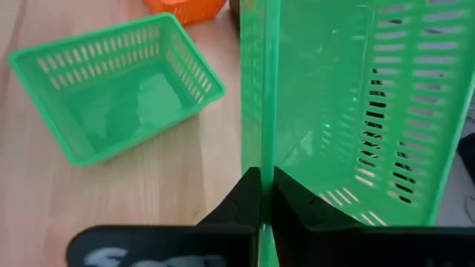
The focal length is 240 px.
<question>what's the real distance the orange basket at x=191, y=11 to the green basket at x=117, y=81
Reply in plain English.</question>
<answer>It's about 4.9 inches.</answer>
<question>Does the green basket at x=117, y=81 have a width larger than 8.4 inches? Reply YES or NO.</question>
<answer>NO</answer>
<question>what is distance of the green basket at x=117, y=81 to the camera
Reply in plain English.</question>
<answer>It's about 10.6 inches away.</answer>
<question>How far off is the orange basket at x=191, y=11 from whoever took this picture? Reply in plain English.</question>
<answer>Depth: 11.7 inches.</answer>
